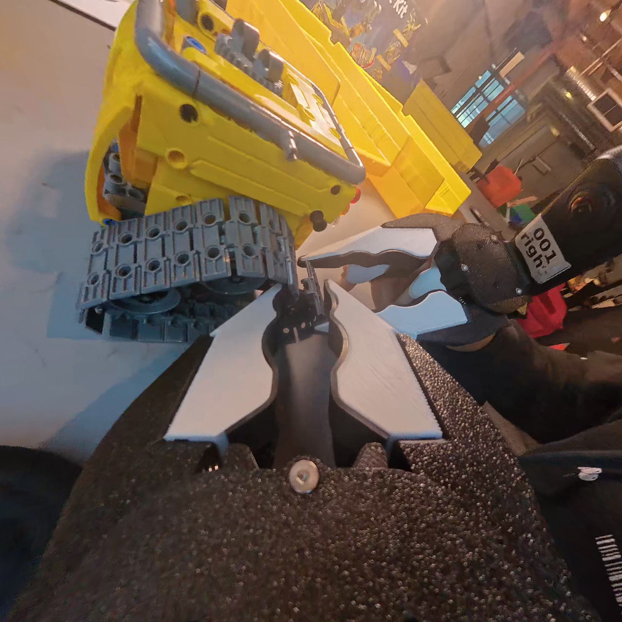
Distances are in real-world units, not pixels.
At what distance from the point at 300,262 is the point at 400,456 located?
13.1 centimetres

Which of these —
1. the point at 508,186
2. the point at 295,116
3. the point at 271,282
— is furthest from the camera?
the point at 508,186

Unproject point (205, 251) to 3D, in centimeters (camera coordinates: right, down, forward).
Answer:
(-4.0, -2.3, 10.0)

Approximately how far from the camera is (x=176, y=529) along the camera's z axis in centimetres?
4.5

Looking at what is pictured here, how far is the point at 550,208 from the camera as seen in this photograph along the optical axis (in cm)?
16.0

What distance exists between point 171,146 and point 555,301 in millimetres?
1192

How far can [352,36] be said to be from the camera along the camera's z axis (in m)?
0.526

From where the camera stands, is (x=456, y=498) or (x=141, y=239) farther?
(x=141, y=239)

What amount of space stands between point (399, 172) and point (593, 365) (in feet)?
1.298

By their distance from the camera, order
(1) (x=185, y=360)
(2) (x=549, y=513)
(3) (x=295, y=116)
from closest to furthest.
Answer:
1. (1) (x=185, y=360)
2. (3) (x=295, y=116)
3. (2) (x=549, y=513)

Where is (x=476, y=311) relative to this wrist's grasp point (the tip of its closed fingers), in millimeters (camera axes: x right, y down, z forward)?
(112, 15, 24)

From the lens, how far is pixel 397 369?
0.269ft

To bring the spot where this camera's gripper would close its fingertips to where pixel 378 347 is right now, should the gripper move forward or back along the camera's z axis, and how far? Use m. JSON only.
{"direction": "back", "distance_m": 0.063}

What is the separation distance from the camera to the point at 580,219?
0.143 m

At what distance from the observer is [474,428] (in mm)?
65

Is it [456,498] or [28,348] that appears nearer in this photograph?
[456,498]

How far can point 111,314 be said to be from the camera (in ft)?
0.411

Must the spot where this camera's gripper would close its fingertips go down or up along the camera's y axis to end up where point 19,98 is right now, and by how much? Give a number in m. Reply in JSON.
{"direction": "up", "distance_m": 0.120}

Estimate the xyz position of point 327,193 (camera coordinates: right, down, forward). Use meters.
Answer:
(0.007, -0.055, 0.121)

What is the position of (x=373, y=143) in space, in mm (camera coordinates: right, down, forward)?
(115, -309, 480)

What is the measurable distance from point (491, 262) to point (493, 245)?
17mm

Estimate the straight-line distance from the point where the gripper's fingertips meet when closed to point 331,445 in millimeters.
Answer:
109

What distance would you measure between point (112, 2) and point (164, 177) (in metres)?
0.365

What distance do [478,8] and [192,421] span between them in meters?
5.312

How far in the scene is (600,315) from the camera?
1028mm

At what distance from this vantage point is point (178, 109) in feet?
0.262

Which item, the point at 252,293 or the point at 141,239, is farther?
the point at 252,293
